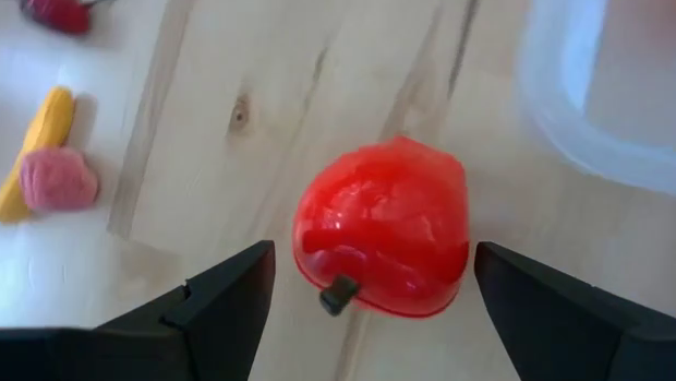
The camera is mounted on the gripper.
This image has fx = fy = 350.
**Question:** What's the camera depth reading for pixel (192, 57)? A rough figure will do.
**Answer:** Measured from the camera, pixel (192, 57) is 16 centimetres away.

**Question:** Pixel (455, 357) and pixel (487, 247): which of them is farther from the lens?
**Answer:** Of pixel (455, 357) and pixel (487, 247), the one farther from the camera is pixel (455, 357).

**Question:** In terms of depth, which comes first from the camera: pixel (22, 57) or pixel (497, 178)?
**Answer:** Between pixel (22, 57) and pixel (497, 178), the one more in the foreground is pixel (497, 178).

